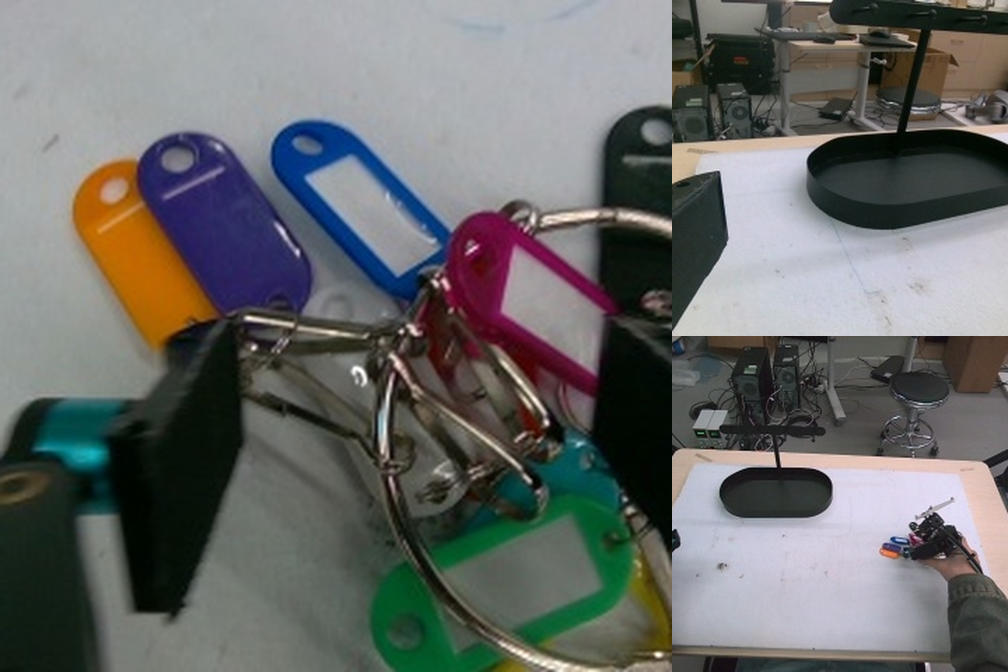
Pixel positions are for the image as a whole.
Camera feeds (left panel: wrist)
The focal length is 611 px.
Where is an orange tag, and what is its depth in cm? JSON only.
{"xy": [127, 267], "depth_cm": 12.3}
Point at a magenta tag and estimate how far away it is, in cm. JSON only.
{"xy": [524, 297], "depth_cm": 10.6}
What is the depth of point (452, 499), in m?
0.108
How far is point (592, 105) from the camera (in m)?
0.134
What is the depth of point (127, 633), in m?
0.112
